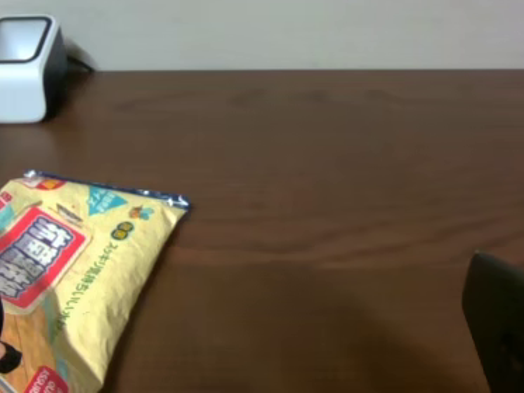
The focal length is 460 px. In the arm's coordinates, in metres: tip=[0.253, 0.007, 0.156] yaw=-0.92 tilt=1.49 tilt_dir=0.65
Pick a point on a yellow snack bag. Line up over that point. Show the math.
Yellow snack bag: at (63, 237)
Where the gripper would land: below the picture
Gap right in the picture ≈ -0.103 m
Gap up in the picture ≈ 0.157 m
Picture right, in the arm's axes = (cos(yaw), sin(yaw)) = (cos(-0.92), sin(-0.92)) = (0.606, -0.796)
Picture up, in the arm's axes = (-sin(yaw), cos(yaw)) = (0.796, 0.606)
Move = gap right × picture right + gap up × picture up = -0.103 × (0.606, -0.796) + 0.157 × (0.796, 0.606) = (0.063, 0.177) m
Target = tip + move = (0.253, 0.007) + (0.063, 0.177) = (0.316, 0.184) m
Distance to move = √(0.063² + 0.177²) = 0.188 m
Lined up to begin with (within 0.02 m)? 0.188 ≥ 0.02, so no
